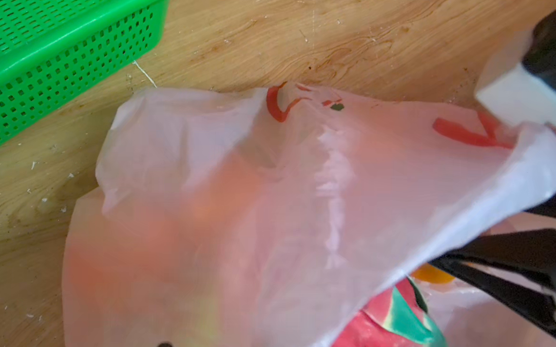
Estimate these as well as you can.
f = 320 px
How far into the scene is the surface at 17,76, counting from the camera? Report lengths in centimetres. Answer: The depth is 16.7 centimeters.
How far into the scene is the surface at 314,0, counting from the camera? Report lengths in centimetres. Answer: The depth is 39.1 centimeters.
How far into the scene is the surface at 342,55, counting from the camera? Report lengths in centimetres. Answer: The depth is 36.9 centimeters.
